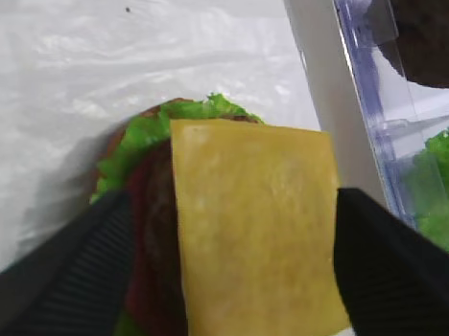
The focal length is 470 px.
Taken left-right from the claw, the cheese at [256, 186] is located 0.9 cm to the right.
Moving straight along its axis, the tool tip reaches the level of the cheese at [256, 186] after 4.7 cm.
